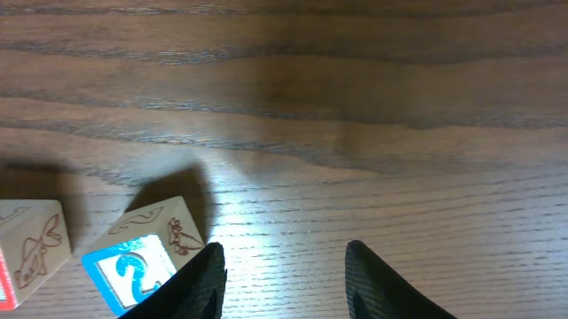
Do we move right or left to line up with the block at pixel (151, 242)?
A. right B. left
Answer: B
